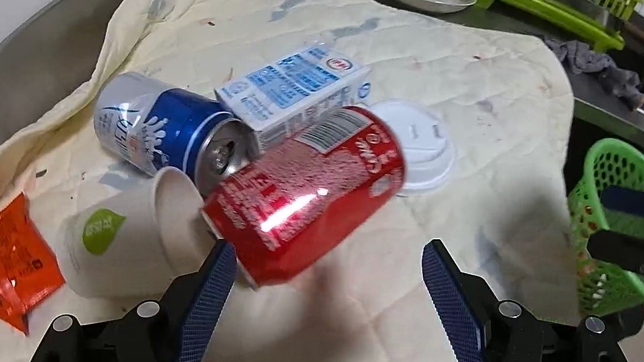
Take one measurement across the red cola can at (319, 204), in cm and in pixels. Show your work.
Real size ≈ 6.0 cm
Edges: (279, 144), (342, 239)
Size in pixels = √((342 − 279)² + (239 − 144)²) = 114 px
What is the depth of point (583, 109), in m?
0.364
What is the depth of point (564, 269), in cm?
19.0
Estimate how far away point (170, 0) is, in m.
0.346
